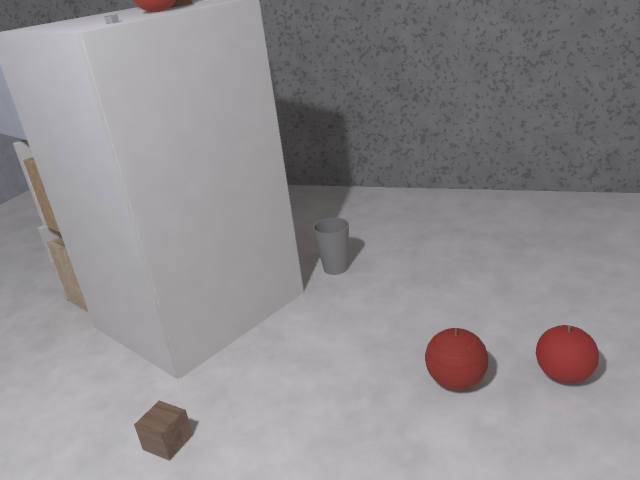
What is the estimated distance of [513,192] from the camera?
1331 mm

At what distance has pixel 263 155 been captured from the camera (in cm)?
90.0

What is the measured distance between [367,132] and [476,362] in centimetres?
77.9

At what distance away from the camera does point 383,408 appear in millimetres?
769

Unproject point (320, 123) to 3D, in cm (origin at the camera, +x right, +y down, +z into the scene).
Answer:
(0.1, -28.8, 142.7)

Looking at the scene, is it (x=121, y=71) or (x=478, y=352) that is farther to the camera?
(x=478, y=352)

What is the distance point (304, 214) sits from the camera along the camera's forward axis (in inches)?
53.46

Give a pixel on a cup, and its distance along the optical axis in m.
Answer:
(333, 244), 1.056 m

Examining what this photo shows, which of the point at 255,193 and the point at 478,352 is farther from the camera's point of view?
the point at 255,193

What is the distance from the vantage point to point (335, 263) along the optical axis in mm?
1080

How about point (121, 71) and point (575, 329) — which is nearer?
point (121, 71)

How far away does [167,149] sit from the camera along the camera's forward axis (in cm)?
76.7

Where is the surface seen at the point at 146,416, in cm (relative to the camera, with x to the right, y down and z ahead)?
(-22.3, 22.6, 74.1)

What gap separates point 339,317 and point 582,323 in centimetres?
37.7

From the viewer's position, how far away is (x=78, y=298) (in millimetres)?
1068

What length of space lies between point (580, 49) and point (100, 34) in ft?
3.06

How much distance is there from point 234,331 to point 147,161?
0.33m

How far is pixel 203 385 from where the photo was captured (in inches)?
33.60
